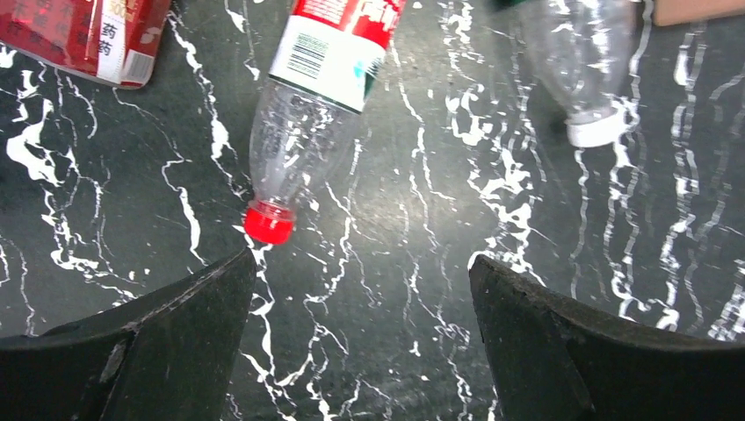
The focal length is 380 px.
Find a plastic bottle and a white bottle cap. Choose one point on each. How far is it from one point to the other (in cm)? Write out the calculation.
Plastic bottle: pixel (329, 56), depth: about 20.8 cm
White bottle cap: pixel (590, 135), depth: about 26.9 cm
Offset in the image plane: about 18.3 cm
Depth offset = 26.9 - 20.8 = 6.1 cm
Distance = sqrt(offset in the image plane^2 + depth offset^2) = sqrt(18.3^2 + 6.1^2) = 19.3 cm
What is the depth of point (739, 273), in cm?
37.3
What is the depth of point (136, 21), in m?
0.20
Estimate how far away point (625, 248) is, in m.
0.35
